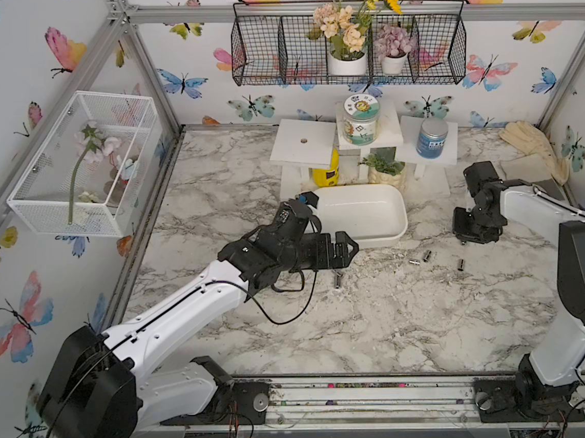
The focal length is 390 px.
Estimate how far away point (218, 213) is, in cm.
103.9
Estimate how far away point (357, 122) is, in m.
0.830
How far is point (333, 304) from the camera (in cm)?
88.1
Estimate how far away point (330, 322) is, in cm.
85.7
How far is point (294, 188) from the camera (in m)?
1.072
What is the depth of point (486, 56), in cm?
108.8
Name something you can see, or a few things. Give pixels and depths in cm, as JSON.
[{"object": "blue can", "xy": [433, 132], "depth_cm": 89.9}, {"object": "beige flowers white pot", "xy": [347, 53], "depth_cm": 94.3}, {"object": "white display stand", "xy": [307, 153], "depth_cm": 96.4}, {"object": "small succulent pot", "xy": [381, 172], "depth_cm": 99.6}, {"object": "beige work glove", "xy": [526, 135], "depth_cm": 120.5}, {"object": "purple flowers white pot", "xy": [392, 44], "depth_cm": 91.2}]
